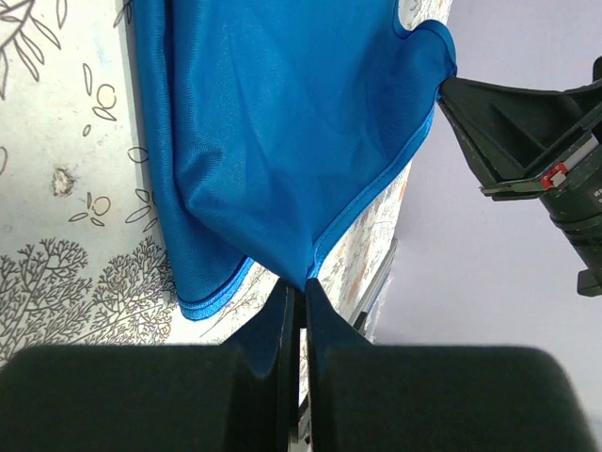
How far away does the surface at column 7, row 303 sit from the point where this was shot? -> 9.3 centimetres
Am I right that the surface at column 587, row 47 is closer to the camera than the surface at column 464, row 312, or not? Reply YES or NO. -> YES
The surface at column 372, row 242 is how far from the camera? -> 53.8 centimetres
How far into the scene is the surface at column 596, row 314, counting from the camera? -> 70.0 centimetres
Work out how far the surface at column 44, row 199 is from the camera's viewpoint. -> 9.3 centimetres
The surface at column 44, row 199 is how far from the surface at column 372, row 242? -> 47.2 centimetres
